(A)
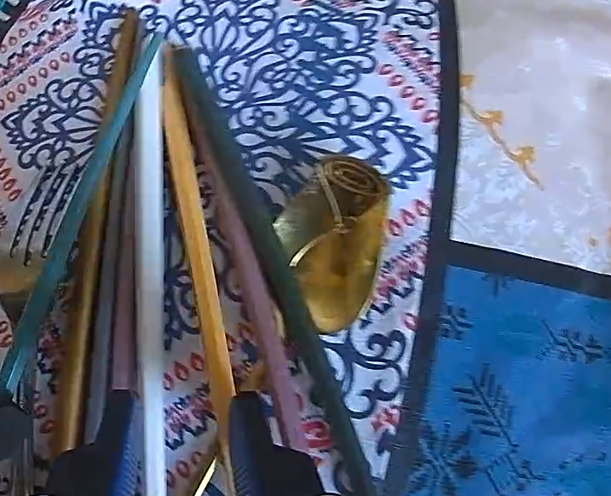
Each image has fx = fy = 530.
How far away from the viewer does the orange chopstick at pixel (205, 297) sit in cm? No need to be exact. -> Around 14 centimetres
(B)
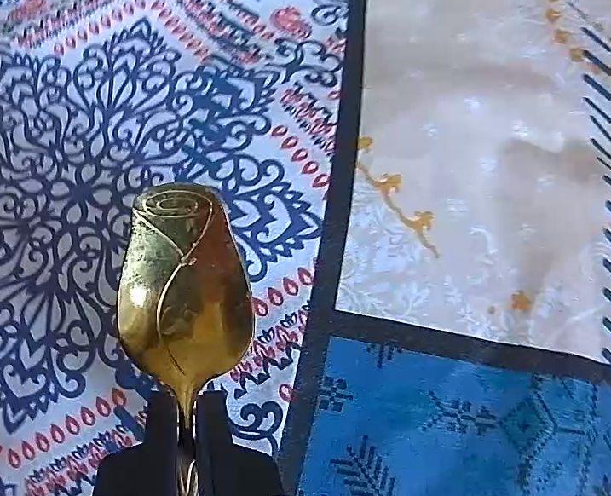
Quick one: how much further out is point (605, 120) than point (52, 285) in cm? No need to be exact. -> Around 4 centimetres
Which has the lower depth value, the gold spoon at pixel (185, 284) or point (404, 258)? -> The gold spoon at pixel (185, 284)
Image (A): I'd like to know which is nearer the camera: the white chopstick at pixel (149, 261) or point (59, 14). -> The white chopstick at pixel (149, 261)
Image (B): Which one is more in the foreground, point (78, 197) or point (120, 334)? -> Point (120, 334)
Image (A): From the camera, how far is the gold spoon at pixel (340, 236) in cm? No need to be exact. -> Around 14 centimetres
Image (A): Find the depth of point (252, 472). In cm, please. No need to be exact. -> Around 8 centimetres
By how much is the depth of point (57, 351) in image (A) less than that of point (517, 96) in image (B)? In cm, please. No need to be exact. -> 4 centimetres
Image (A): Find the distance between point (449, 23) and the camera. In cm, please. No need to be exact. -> Around 17 centimetres
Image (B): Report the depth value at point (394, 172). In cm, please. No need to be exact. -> Around 16 centimetres
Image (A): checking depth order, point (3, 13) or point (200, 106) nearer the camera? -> Point (200, 106)
